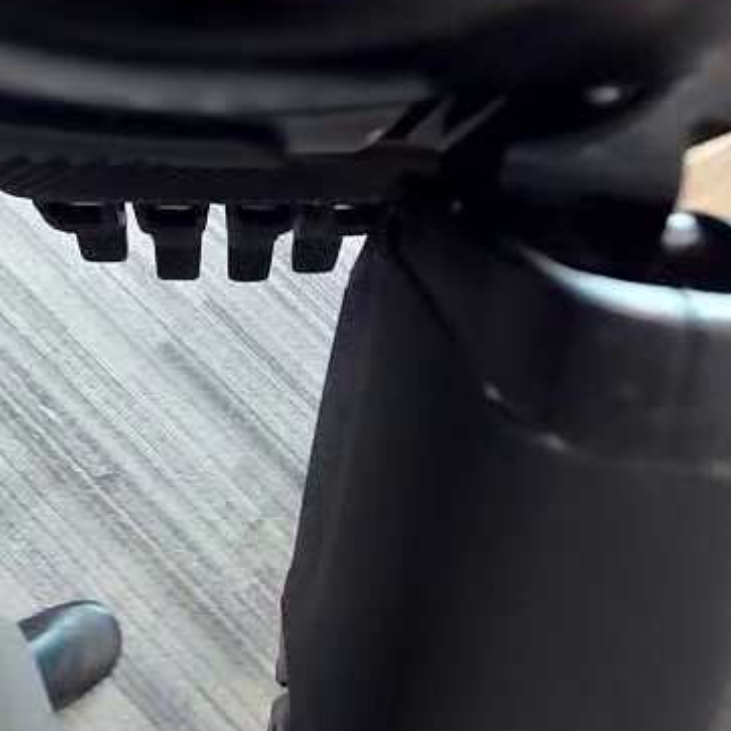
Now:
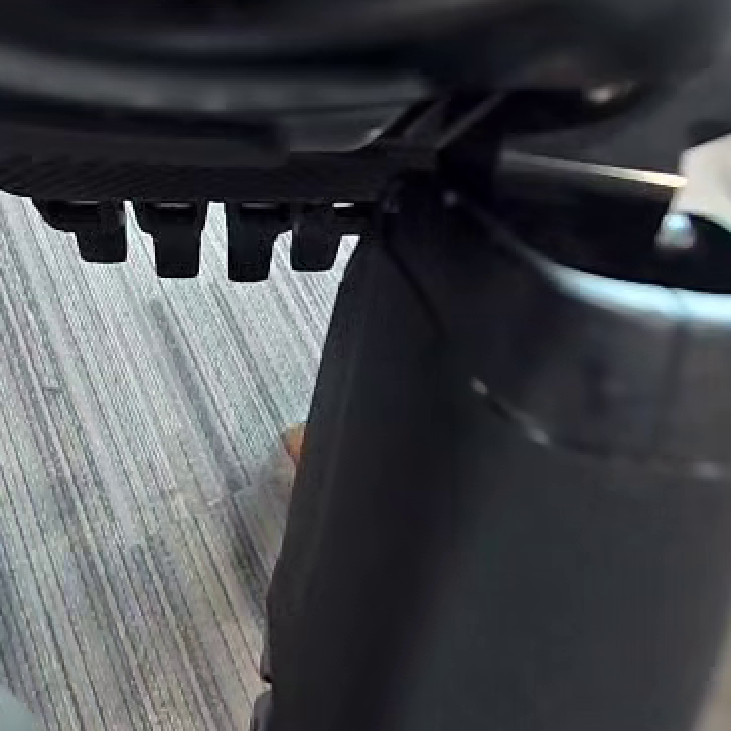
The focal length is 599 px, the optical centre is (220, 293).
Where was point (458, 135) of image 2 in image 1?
on the gripper
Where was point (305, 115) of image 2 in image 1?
on the gripper
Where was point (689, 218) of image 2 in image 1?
on the gripper
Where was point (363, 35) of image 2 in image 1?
on the gripper
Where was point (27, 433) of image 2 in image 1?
[97, 530]
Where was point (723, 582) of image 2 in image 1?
on the gripper
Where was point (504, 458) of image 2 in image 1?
on the gripper
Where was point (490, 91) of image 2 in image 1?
on the gripper
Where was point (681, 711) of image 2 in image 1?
on the gripper
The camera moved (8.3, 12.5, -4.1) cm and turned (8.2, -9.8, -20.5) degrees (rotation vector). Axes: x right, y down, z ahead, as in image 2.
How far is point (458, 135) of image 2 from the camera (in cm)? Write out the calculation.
Same point in image 1: it moves with the camera, so can't triangulate
Estimated depth ≈ 5.7 cm
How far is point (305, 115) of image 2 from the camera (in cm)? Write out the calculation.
Same point in image 1: it moves with the camera, so can't triangulate
Estimated depth ≈ 5.5 cm
